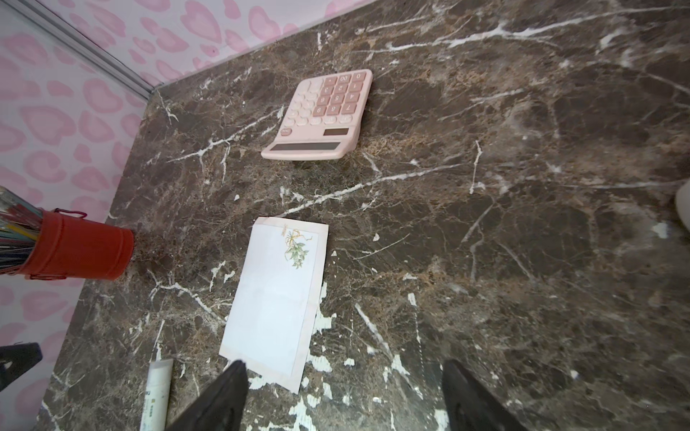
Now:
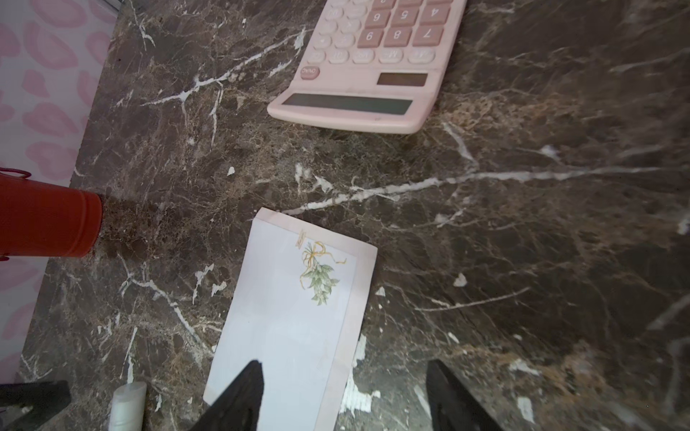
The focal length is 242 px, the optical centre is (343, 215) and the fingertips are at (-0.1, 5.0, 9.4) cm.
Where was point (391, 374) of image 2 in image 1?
[342, 301]
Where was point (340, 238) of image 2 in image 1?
[308, 224]
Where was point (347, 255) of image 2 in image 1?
[312, 233]
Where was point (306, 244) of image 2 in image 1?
[288, 232]
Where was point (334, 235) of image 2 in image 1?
[304, 223]
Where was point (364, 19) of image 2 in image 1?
[316, 101]
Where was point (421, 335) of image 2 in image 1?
[357, 273]
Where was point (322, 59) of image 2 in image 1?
[293, 123]
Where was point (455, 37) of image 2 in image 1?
[364, 108]
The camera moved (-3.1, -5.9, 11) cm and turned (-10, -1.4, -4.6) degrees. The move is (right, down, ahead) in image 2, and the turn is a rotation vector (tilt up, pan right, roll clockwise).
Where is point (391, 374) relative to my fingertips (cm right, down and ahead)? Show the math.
Same point in image 1: (342, 301)
Lens distortion: small
With the camera's turn undone = (342, 301) rotated by (10, 1.4, 4.6) degrees = (343, 256)
Parallax in y = 256 - 374 = -118 px
Pixels from centre = 256 - 215 = 41 px
Depth = (focal length * move down - pixels from centre * move ahead) / parallax = (242 * (-5.9) - 41 * 11) / (-118) = (-1427.8 - 451) / (-118) = -1878.8 / (-118) = 15.9 cm
Right of the camera ~ 3.2 cm
Down from the camera ~ 9.8 cm
From the fingertips = (right, down, depth) - fingertips = (3.2, 9.8, 15.9) - (-0.1, 5.0, 9.4) = (3.3, 4.8, 6.5) cm
Would the fingertips close on that exact spot? no
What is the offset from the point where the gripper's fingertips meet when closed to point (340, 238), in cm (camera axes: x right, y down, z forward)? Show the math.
Same point in image 1: (308, 224)
Lens distortion: small
With the camera's turn undone = (308, 224) rotated by (10, 1.4, 4.6) degrees = (315, 179)
Parallax in y = 179 - 238 = -59 px
Pixels from centre = 179 - 215 = -36 px
Depth = (focal length * move down - pixels from centre * move ahead) / parallax = (242 * (-5.9) - (-36) * 11) / (-59) = (-1427.8 - (-396)) / (-59) = -1031.8 / (-59) = 17.5 cm
Right of the camera ~ -0.2 cm
Down from the camera ~ 1.5 cm
From the fingertips = (right, down, depth) - fingertips = (-0.2, 1.5, 17.5) - (-0.1, 5.0, 9.4) = (-0.1, -3.5, 8.1) cm
Would the fingertips close on that exact spot? no
